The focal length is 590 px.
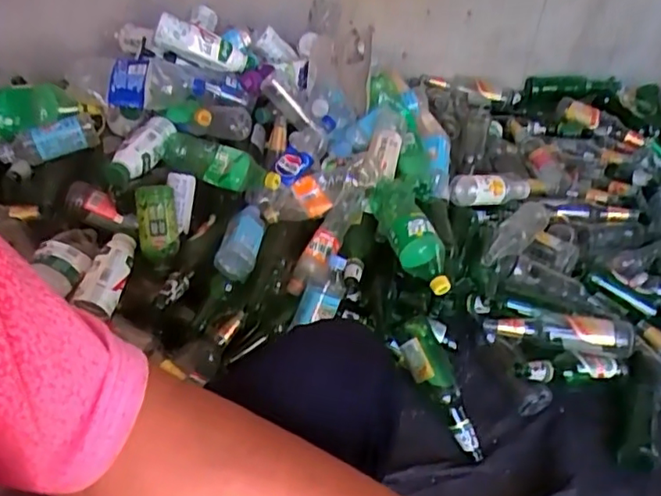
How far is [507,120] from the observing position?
5.253ft

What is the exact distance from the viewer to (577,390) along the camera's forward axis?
1.097 m

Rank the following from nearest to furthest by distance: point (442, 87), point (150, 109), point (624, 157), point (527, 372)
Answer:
point (527, 372) → point (150, 109) → point (624, 157) → point (442, 87)

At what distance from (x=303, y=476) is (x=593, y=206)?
1.259 metres

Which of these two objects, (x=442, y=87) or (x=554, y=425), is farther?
(x=442, y=87)

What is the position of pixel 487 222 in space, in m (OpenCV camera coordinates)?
(0.348, -0.056, 1.309)

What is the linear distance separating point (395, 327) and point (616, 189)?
0.741 m

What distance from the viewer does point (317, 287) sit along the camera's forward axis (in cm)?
97.4

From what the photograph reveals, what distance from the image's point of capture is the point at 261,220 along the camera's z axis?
1077 millimetres

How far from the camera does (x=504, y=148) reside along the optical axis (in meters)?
1.542

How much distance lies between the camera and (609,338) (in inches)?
41.93

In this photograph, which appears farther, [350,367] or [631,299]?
[631,299]

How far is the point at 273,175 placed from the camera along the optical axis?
1.036 meters

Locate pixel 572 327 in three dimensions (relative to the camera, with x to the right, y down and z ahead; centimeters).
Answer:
(44.5, 14.6, 108.7)

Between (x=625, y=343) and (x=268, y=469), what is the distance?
910 millimetres

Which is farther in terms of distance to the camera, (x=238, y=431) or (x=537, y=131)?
(x=537, y=131)

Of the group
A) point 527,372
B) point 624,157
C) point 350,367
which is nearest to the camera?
point 350,367

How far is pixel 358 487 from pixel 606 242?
48.59 inches

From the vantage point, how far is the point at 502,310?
1.132m

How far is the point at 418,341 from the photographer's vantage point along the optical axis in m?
1.017

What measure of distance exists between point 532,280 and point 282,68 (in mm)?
666

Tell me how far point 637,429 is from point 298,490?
35.05 inches

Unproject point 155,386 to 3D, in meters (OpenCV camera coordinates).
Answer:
(-0.110, 0.087, 0.370)
